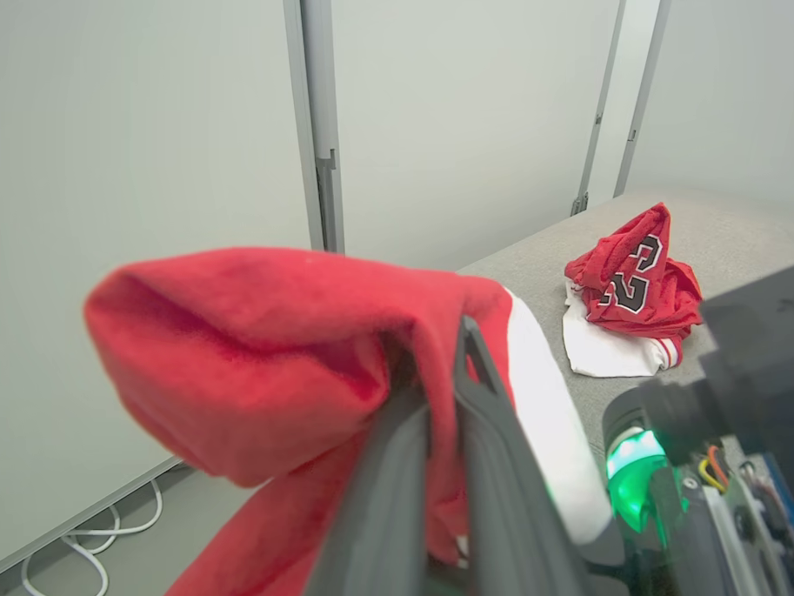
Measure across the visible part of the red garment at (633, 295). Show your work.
True size ≈ 13.2 cm
Edge pixels: (586, 318), (690, 268)
Size in the image = √((690 − 586)² + (318 − 268)²) = 115 px
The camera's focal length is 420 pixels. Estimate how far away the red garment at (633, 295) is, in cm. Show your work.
Distance = focal length × true size / size in the image = 420 × 13.2 / 115 = 48.2 cm
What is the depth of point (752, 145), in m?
1.16
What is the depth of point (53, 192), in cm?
43.9
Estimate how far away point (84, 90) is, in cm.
43.1
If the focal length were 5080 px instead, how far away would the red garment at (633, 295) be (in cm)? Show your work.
Distance = focal length × true size / size in the image = 5080 × 13.2 / 115 = 583.1 cm
